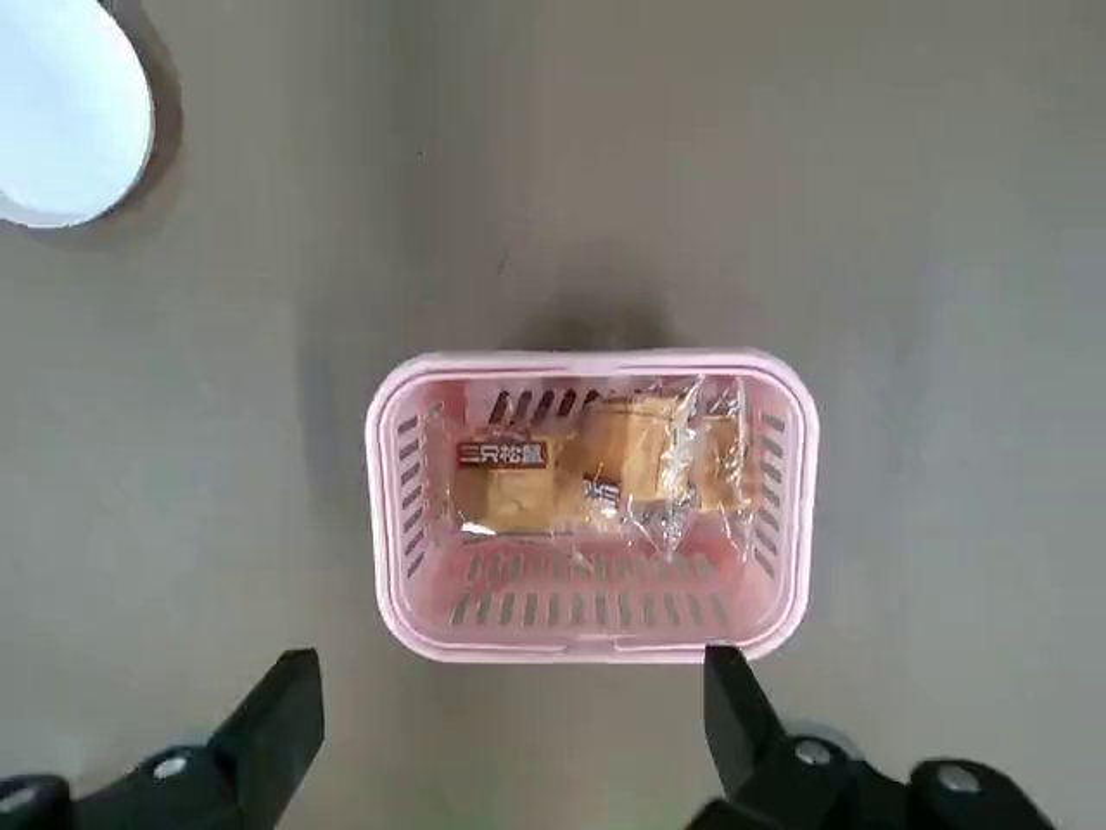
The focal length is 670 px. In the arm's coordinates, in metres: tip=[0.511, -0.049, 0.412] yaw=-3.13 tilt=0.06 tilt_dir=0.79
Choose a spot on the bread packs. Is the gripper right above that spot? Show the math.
Bread packs: at (588, 466)
Spot straight below the gripper: (567, 406)
Error right in the picture ≈ 0.017 m
Error up in the picture ≈ -0.029 m
Picture right, in the arm's axes = (cos(yaw), sin(yaw)) = (cos(-3.13), sin(-3.13)) = (-1.000, -0.012)
Picture up, in the arm's axes = (-sin(yaw), cos(yaw)) = (0.012, -1.000)
Move = error right · picture right + error up · picture up = 0.017 · (-1.000, -0.012) + (-0.029) · (0.012, -1.000) = (-0.017, 0.029) m
Target = tip + move = (0.511, -0.049) + (-0.017, 0.029) = (0.494, -0.020) m
Length of the move = √((-0.017)² + 0.029²) = 0.034 m
Lined up (within 0.02 m)? 0.034 ≥ 0.02, so no
